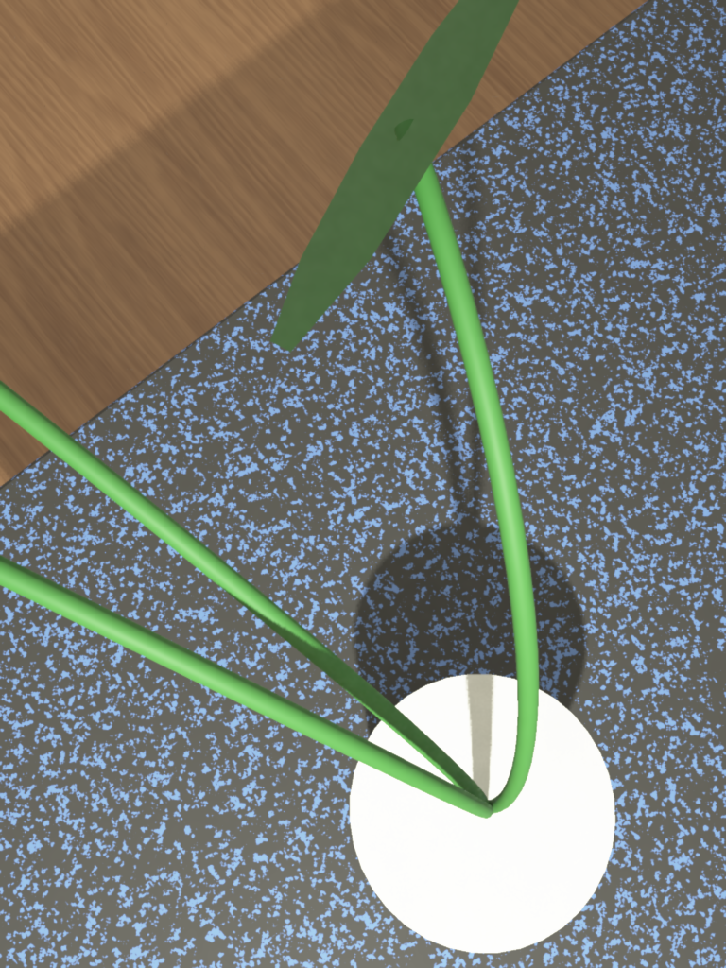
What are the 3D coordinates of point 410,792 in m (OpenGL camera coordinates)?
(0.015, -0.095, -0.308)

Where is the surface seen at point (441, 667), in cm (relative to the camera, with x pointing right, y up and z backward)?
(3.1, -7.2, -39.1)

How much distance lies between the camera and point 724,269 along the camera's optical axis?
1.428 ft

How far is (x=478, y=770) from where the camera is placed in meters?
0.310

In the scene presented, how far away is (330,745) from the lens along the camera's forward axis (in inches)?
6.77

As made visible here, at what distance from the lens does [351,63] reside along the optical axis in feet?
3.798

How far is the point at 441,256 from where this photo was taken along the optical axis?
0.488 feet

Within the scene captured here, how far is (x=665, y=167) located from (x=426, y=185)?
0.338 meters

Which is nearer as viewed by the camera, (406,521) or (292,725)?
(292,725)

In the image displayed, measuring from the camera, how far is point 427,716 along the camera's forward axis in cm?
31.4

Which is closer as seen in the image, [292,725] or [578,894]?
[292,725]

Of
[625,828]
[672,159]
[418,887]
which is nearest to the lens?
[418,887]

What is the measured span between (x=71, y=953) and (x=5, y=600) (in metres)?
0.133

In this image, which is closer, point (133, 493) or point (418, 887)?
point (133, 493)

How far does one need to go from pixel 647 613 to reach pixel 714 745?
0.055 metres

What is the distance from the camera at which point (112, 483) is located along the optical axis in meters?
0.167

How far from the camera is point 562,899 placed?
0.301m

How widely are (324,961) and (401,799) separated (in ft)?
0.324

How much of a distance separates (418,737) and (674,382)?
26.6 centimetres

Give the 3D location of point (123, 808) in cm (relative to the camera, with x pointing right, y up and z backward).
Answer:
(-9.0, -12.2, -37.5)

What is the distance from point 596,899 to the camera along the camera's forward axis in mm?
370

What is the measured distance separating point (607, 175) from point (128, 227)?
0.766 metres

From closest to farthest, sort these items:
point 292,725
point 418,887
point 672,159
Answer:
point 292,725 < point 418,887 < point 672,159
